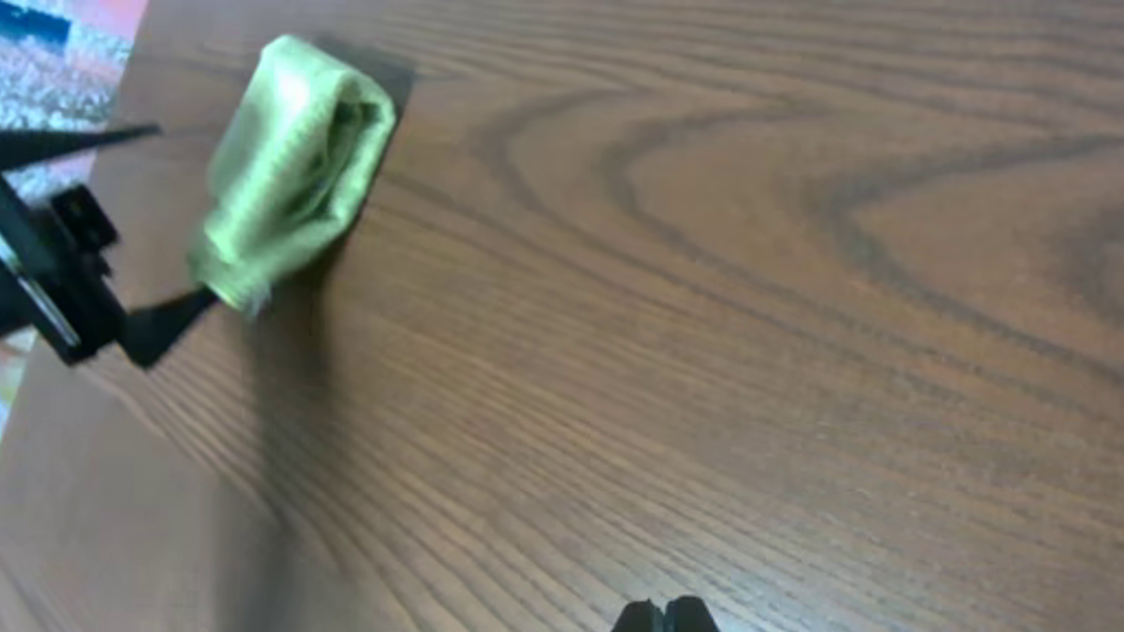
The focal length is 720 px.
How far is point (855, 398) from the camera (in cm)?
26.5
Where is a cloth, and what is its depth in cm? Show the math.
Position in the image: (306, 134)
Endpoints: (229, 302), (342, 64)
Span in the image = sqrt((342 - 229)^2 + (302 - 64)^2) = 263 px
True span ≈ 15.7 cm
Depth = focal length * true span / span in the image = 720 * 15.7 / 263 = 43.0 cm
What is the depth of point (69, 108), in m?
0.81
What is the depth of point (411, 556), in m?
0.37
